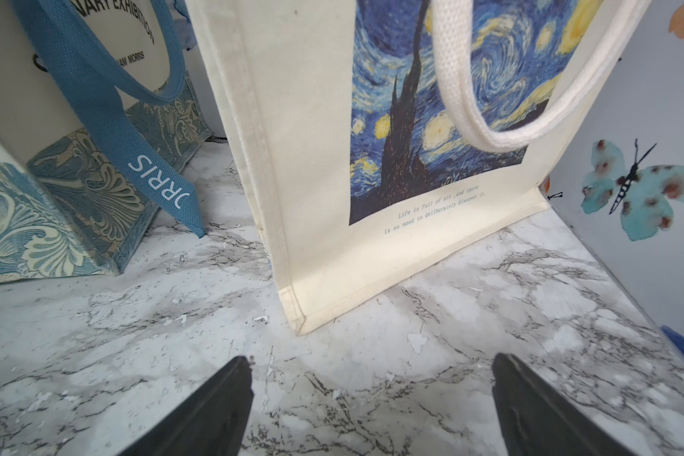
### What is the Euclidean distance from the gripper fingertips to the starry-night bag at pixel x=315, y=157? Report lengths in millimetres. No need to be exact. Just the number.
103

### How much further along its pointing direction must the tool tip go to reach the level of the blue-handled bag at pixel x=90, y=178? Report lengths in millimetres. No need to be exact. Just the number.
161

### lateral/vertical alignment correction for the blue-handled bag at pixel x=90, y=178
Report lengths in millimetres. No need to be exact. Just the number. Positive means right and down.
-253, -21

